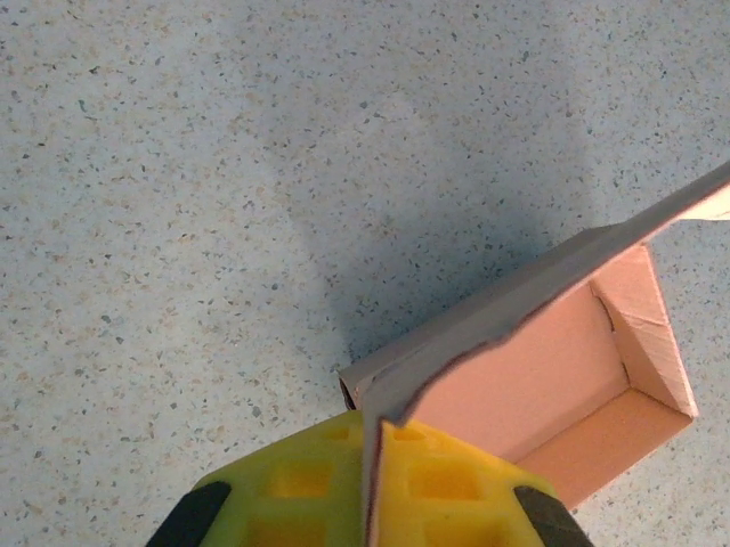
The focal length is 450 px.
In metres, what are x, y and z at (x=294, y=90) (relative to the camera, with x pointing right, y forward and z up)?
(-0.037, 0.236, 0.097)

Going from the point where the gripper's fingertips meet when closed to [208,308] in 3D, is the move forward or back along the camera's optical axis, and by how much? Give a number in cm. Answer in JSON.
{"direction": "forward", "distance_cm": 12.6}

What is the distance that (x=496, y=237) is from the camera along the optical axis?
0.841 ft

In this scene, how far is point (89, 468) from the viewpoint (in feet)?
0.667

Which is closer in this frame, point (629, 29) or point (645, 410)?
point (645, 410)

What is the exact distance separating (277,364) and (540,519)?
0.600 feet

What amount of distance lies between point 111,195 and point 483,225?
0.195 meters

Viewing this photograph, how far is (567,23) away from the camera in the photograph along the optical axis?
0.277 meters

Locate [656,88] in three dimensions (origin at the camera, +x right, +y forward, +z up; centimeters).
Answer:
(19.2, 28.9, 12.1)

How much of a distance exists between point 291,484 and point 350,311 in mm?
164

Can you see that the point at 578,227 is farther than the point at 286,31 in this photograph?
Yes

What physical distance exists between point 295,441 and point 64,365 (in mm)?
181

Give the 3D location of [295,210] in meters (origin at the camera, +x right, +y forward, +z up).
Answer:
(-0.036, 0.232, 0.033)

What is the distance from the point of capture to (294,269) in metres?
0.230

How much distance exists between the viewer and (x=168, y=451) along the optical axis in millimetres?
211

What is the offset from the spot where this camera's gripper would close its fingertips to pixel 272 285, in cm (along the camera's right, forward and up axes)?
(-4.9, 13.4, 2.8)

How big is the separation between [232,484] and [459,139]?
23.2cm

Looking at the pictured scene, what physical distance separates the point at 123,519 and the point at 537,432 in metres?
0.214

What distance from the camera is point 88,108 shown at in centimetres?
21.3

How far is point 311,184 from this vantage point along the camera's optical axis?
0.769 ft

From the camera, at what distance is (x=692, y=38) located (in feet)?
0.979

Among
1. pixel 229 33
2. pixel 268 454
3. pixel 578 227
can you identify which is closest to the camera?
pixel 268 454

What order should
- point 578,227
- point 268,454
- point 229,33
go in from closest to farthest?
point 268,454 < point 229,33 < point 578,227

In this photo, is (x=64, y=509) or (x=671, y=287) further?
(x=671, y=287)

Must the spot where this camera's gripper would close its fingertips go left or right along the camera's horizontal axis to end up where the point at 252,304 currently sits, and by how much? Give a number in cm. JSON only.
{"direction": "left", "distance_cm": 5.8}

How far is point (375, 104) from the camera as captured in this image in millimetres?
245

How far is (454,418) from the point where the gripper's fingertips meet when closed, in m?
0.153
